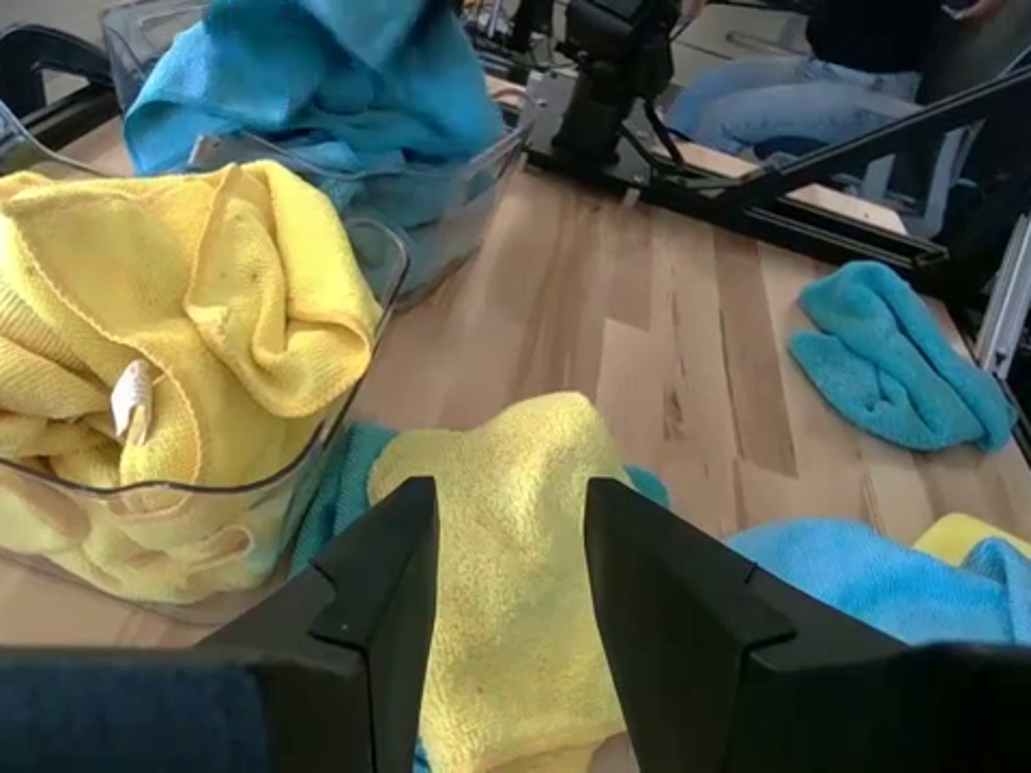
When you look at this picture and think about how far things are from the camera, which would you say is nearer, the yellow towel near (x=520, y=701) or the leftover teal cloth near (x=883, y=366)?
A. the yellow towel B. the leftover teal cloth

A. the yellow towel

What is the longest measurement of the leftover teal cloth near (x=883, y=366)?
A. 6.2 inches B. 3.1 inches

A. 6.2 inches

Work out how far the small white tag near (x=134, y=394) is from the camera's viewpoint.
A. 8.0 inches B. 14.7 inches C. 4.3 inches D. 27.1 inches

A. 8.0 inches

